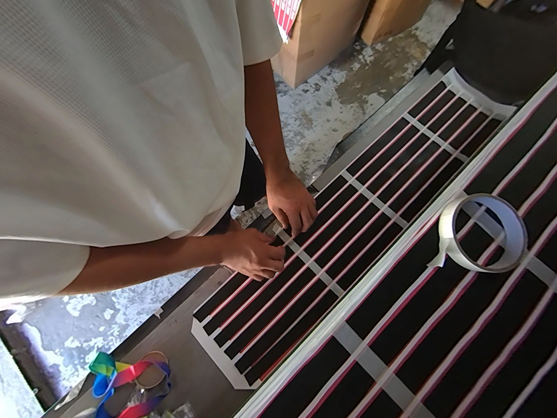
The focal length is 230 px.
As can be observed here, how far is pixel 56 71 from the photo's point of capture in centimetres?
15.2

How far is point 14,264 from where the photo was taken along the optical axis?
8.89 inches

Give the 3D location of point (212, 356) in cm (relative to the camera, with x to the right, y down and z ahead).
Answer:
(-14.2, 31.8, 50.5)

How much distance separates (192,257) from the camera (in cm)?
42.1

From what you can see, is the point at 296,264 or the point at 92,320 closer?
the point at 296,264

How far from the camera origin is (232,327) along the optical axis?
20.79 inches

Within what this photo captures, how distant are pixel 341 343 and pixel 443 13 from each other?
257.0 centimetres

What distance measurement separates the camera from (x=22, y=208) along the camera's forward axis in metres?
0.192

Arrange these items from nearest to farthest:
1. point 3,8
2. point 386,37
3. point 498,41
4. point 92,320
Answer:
point 3,8 < point 498,41 < point 92,320 < point 386,37

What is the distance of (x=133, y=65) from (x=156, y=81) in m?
0.022

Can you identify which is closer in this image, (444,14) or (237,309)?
(237,309)

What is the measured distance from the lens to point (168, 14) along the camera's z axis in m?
0.197

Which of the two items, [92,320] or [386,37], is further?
[386,37]

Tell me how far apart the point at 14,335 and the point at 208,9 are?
1.779 meters

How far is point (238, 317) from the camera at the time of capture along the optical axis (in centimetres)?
53.7

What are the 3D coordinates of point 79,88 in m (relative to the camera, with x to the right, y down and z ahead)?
(-0.142, -0.086, 0.167)

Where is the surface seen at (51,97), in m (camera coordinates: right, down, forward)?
(-0.154, -0.076, 0.158)

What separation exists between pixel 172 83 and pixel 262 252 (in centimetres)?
33.7

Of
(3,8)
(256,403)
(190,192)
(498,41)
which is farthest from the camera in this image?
(498,41)

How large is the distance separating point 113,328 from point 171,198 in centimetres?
132.9

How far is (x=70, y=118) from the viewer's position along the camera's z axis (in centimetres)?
17.4

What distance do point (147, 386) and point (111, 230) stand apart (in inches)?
15.55

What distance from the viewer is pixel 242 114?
0.343 metres
